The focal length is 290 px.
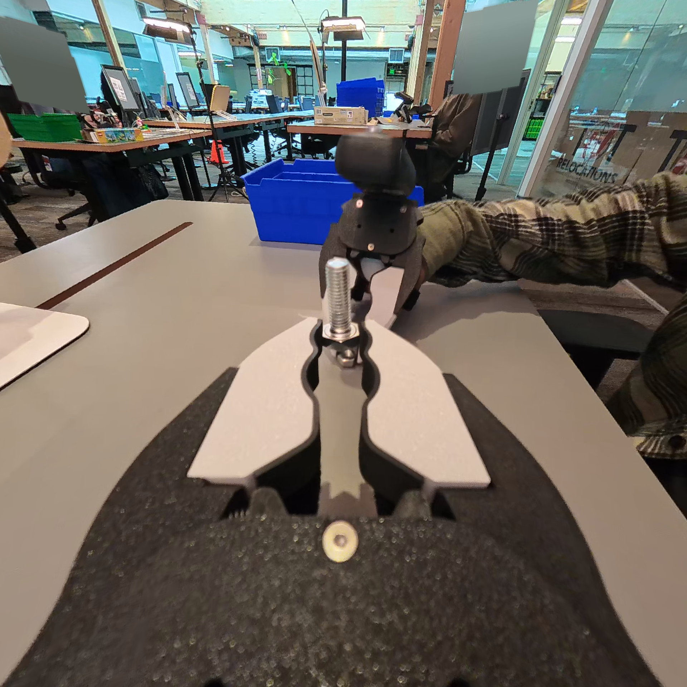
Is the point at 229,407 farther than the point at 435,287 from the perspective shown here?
No

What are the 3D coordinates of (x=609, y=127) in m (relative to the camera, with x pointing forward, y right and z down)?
(2.706, 2.498, -2.031)

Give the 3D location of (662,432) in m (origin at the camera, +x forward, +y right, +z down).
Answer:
(0.273, 0.301, 0.084)

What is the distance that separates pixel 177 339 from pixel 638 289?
2769 mm

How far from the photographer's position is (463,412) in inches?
3.15

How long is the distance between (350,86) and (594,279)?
2261mm

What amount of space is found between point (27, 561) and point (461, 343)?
353 millimetres

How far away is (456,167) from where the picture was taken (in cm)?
199.2

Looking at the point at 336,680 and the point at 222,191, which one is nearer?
the point at 336,680

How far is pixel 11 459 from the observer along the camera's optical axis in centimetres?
19.9

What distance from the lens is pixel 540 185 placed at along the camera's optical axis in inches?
141.37

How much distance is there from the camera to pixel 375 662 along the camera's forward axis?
3.8cm

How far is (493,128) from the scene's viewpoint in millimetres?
1430

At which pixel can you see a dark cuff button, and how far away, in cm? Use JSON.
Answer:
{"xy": [676, 441], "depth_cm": 25.5}

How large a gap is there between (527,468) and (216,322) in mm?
323

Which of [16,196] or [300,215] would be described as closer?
[300,215]

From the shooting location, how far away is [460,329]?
1.071 feet

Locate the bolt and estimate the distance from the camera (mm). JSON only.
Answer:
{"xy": [337, 297], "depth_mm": 116}

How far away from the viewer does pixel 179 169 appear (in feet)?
8.994
